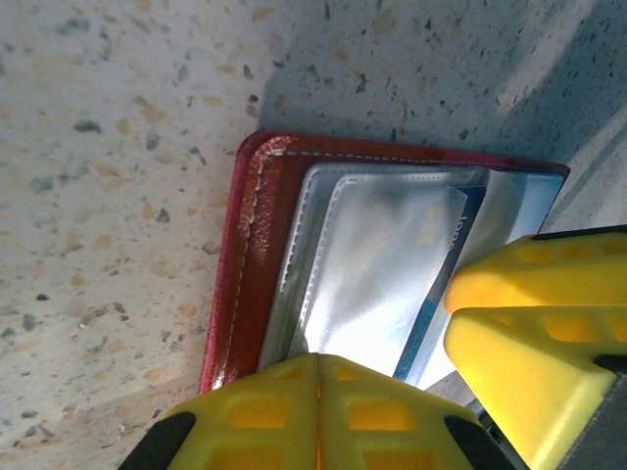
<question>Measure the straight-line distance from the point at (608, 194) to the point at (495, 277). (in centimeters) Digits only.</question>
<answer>20.7</answer>
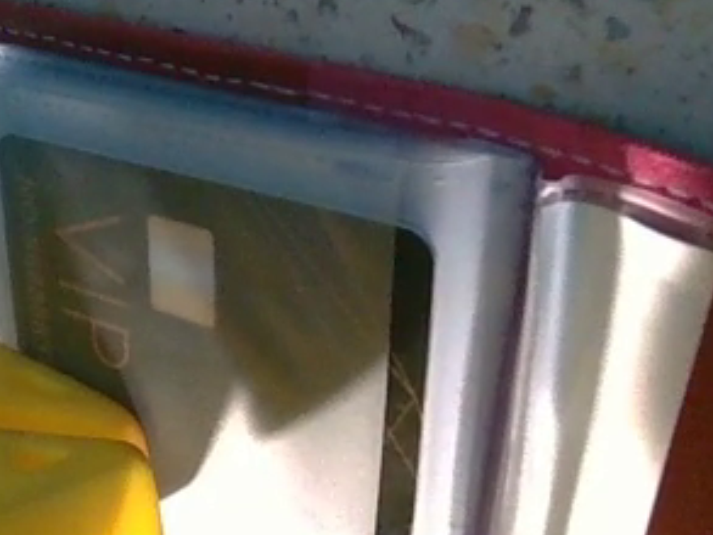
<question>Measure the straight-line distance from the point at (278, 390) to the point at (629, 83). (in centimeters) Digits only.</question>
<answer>4.3</answer>
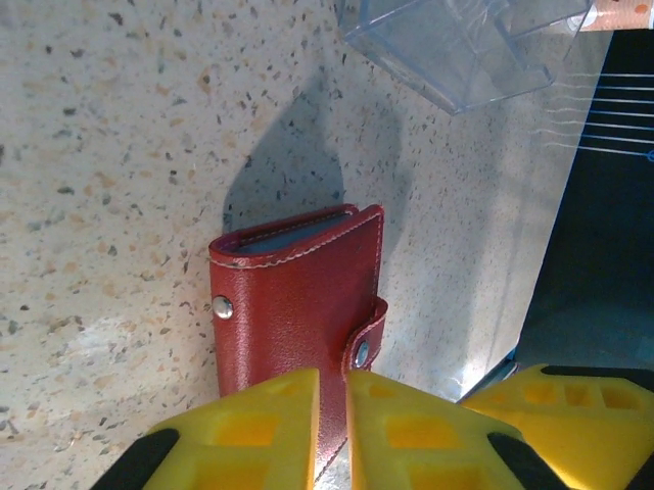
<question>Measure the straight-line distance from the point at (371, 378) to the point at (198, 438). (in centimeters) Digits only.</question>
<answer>3.6</answer>
